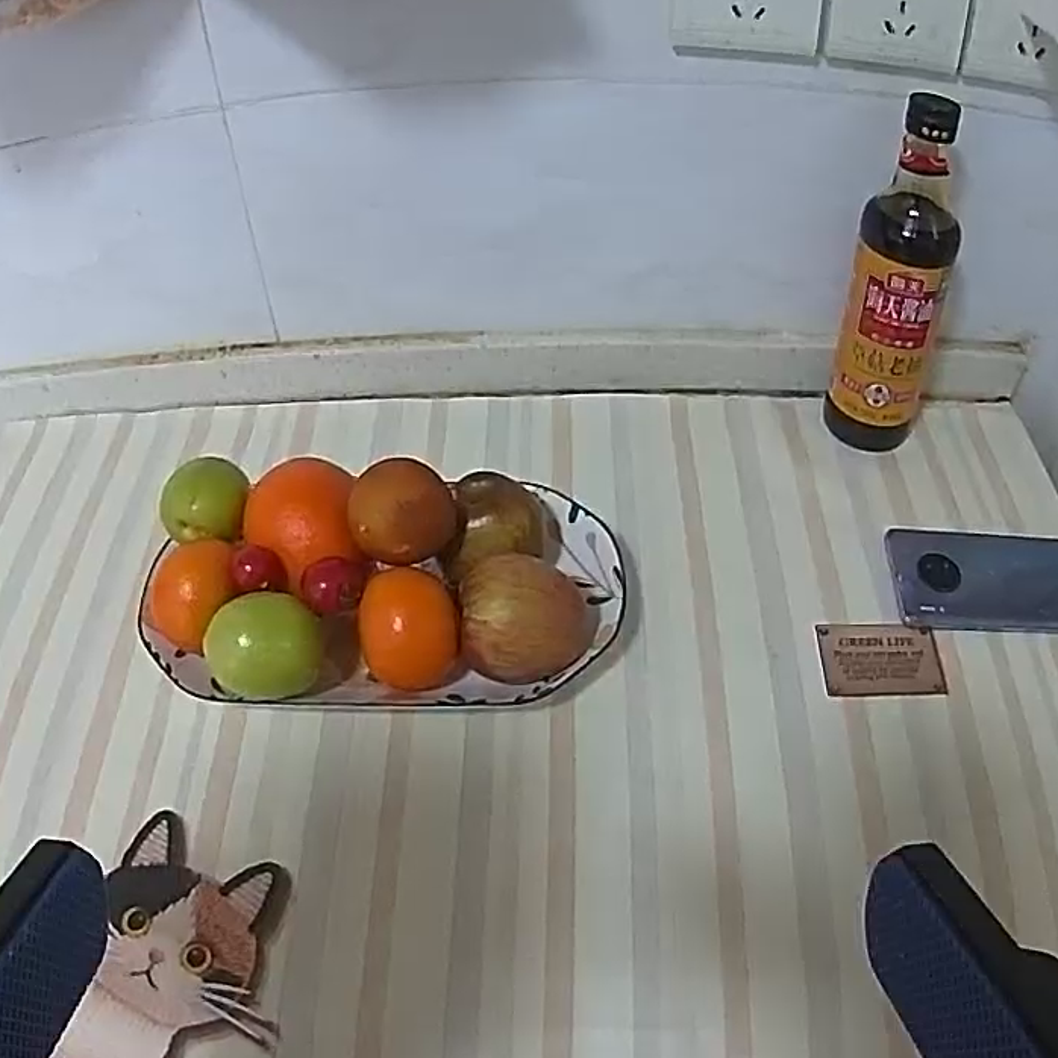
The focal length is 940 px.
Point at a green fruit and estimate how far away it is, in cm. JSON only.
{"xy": [266, 638], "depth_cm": 44.9}
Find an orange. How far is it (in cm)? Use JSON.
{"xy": [410, 611], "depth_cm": 45.5}
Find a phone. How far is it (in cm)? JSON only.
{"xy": [1023, 584], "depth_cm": 50.8}
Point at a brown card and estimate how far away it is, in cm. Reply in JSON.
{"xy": [872, 658], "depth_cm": 49.1}
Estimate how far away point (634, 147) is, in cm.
50.6
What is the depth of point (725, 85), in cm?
46.9
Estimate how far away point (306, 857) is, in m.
0.442
